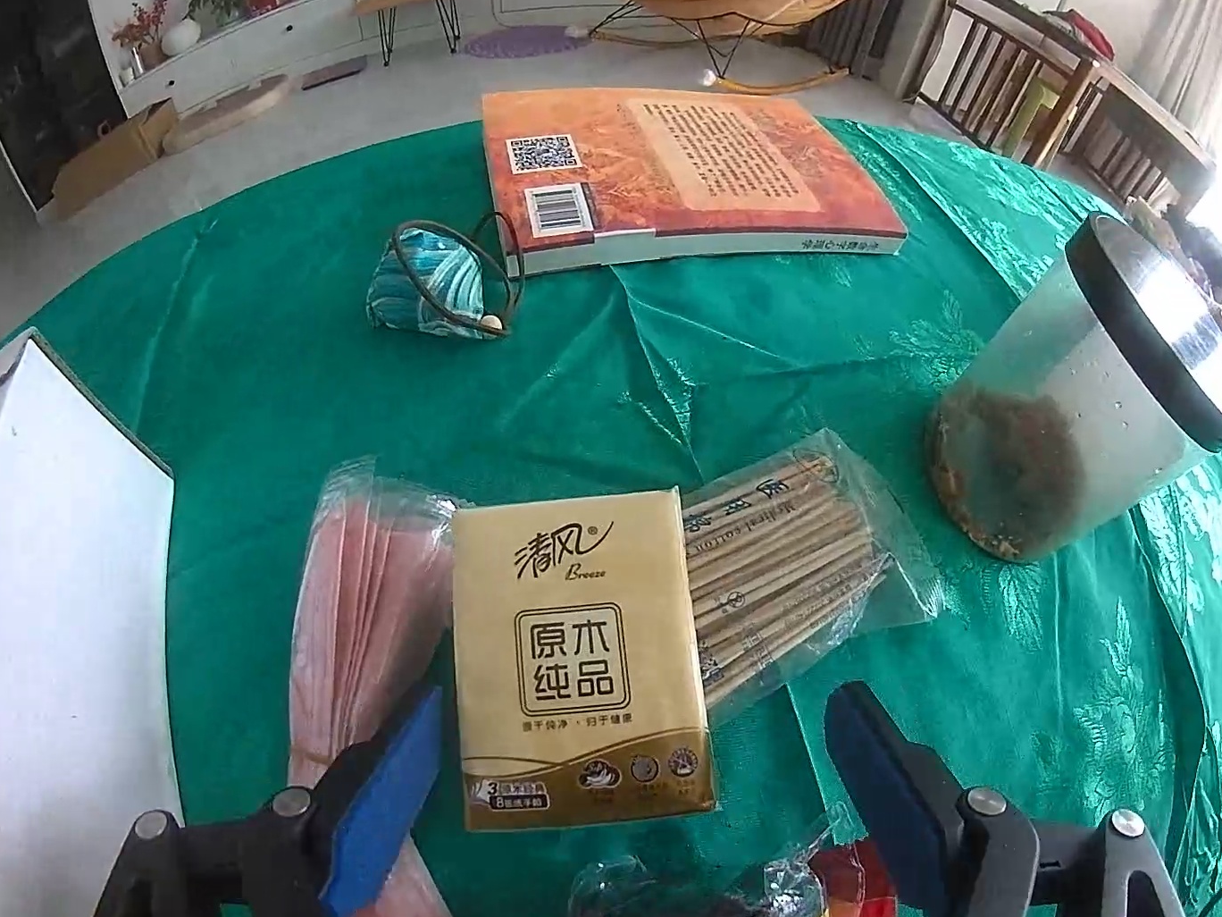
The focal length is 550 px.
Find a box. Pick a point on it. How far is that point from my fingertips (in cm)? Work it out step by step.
Where the fingertips would meet: pixel (635, 683), depth: about 13.1 cm
Box: pixel (575, 645), depth: about 11.3 cm
Forward = object depth - fingertip depth = 11.3 - 13.1 = -1.8 cm
Right of the fingertips: about -1.2 cm
Down from the fingertips: about -1.3 cm
Straight-line distance = sqrt(forward^2 + right^2 + down^2) = sqrt((-1.8)^2 + (-1.2)^2 + (-1.3)^2) = 2.5 cm
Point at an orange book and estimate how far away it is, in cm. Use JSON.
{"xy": [595, 173], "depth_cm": 21.2}
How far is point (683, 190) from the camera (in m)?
0.21
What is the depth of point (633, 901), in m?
0.10
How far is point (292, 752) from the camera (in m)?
0.12
